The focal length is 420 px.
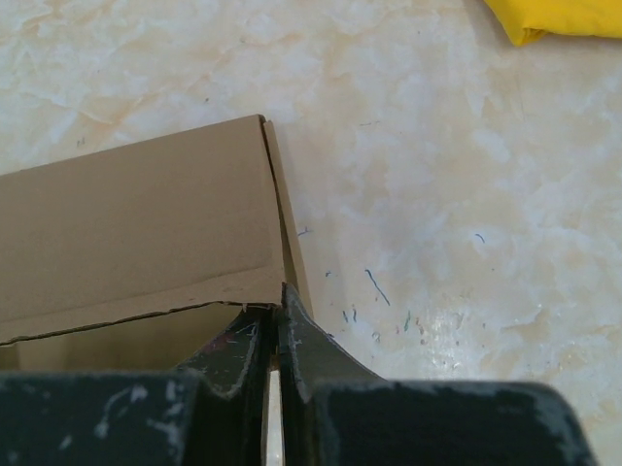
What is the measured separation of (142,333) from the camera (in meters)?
0.242

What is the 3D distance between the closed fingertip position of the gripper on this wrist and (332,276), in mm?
102

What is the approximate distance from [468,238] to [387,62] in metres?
0.120

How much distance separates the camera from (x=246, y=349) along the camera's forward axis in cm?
8.7

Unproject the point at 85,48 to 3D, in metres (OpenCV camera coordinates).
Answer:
(-0.154, -0.126, 0.276)

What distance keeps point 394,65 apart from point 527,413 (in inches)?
10.45

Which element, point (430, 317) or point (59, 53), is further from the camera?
point (59, 53)

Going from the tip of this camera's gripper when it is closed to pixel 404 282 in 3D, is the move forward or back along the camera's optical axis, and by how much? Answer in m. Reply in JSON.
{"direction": "forward", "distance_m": 0.097}

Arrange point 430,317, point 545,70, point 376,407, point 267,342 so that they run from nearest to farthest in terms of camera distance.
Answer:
point 376,407
point 267,342
point 430,317
point 545,70

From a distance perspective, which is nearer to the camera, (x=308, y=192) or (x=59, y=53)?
(x=308, y=192)

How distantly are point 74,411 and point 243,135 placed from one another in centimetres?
20.3

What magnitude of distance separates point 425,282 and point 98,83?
0.245 metres

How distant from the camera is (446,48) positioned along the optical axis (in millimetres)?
269

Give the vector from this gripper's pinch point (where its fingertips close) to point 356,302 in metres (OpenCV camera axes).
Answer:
(0.038, 0.019, 0.096)

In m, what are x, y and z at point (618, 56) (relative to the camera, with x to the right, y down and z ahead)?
(0.186, -0.107, 0.264)

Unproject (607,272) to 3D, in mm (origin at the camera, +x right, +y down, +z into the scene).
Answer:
(167, 22, 244)

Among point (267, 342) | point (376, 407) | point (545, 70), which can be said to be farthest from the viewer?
point (545, 70)

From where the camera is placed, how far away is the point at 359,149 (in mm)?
259

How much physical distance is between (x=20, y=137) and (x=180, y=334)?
0.562 ft

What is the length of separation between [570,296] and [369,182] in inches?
5.10

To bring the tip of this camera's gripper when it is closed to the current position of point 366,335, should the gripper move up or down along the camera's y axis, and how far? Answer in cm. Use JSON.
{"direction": "down", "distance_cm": 3.7}

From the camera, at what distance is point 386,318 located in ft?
0.796

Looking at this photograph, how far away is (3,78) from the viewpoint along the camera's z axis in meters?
0.274

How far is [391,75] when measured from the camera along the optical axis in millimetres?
266

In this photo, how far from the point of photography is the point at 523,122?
25.9 cm

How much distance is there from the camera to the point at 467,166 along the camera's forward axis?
10.07 inches
